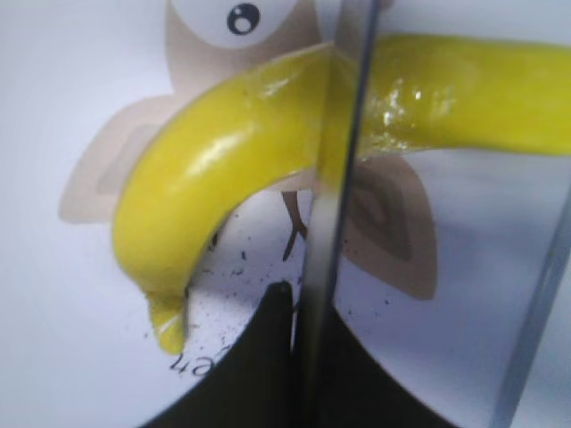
Q1. At what distance from the camera does the point at (x=243, y=28) appear (metres)?
A1. 0.157 metres

Q2. Judging by depth only, is the point at (x=135, y=188) nearer to the viewer than the point at (x=172, y=344)?
A2. yes

Q3. Please tell me the depth of the point at (x=176, y=138) as seen from the camera. Give it in metres.
A3. 0.139 metres

Q4. Give me the range from the camera to the point at (x=380, y=206). Give it in metres.
A4. 0.169 metres

Q5. Depth to the point at (x=380, y=28), please. Give it in metres.
A5. 0.158 metres

Q6. I want to know how far the point at (x=304, y=186) is from the camera. Give it in metres.
A6. 0.165 metres

